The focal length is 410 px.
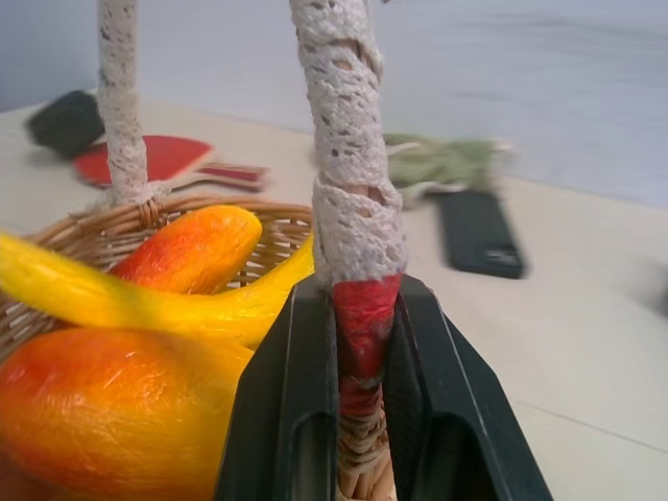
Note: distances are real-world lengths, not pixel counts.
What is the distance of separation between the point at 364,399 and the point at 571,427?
22.9 cm

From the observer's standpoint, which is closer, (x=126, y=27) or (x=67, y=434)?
(x=67, y=434)

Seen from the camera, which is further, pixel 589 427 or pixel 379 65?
pixel 589 427

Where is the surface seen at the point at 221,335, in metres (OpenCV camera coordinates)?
(-0.048, 0.040, 0.188)

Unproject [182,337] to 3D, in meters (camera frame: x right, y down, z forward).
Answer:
(-0.060, 0.036, 0.169)

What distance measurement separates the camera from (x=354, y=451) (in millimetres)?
94

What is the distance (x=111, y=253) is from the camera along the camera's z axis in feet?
0.836

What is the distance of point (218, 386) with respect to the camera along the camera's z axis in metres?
0.146

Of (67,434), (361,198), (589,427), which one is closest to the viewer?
(361,198)

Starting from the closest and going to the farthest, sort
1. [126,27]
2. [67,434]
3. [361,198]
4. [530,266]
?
[361,198] < [67,434] < [126,27] < [530,266]

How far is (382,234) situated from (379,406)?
37mm

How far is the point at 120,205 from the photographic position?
25.3 centimetres

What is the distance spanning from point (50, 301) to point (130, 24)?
12.9 cm

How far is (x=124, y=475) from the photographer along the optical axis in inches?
5.17

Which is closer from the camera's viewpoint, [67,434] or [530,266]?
[67,434]

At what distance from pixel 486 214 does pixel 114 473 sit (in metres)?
0.424

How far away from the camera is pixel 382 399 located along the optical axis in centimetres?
8.2

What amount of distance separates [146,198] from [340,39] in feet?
0.725

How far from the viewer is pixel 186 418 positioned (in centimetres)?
13.7

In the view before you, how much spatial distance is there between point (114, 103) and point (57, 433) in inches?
6.62

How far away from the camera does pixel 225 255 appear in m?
0.226

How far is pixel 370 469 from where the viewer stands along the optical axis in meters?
0.102

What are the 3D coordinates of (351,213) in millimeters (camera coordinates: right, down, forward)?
(4, -6, 72)
